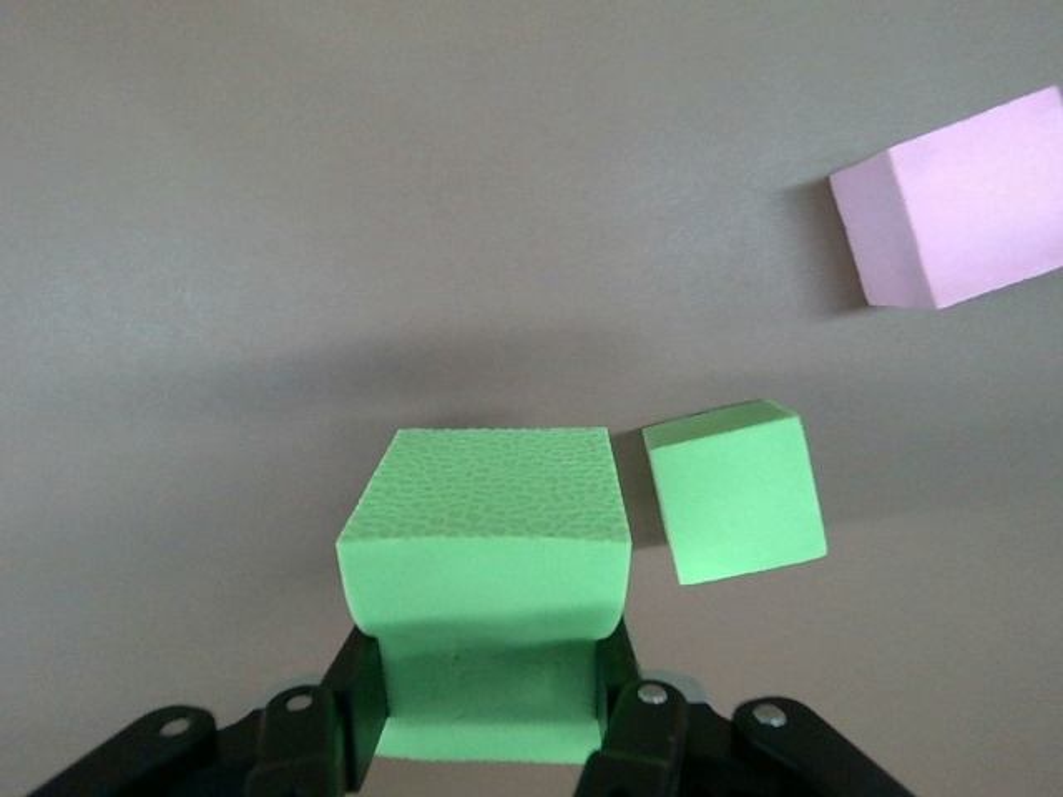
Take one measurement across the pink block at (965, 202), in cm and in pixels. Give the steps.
Actual size ≈ 6.2 cm
Edge pixels: (940, 128), (995, 290)
Apparent size = √((995 - 940)² + (290 - 128)²) = 171 px
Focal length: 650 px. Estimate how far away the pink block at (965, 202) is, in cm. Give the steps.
Distance from the camera = focal length · actual size / apparent size = 650 · 6.2 / 171 = 23.6 cm
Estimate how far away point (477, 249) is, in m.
0.308
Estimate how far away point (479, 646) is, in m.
0.136
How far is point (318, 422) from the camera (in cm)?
32.9
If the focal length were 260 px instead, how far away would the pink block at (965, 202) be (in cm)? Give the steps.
Distance from the camera = focal length · actual size / apparent size = 260 · 6.2 / 171 = 9.4 cm
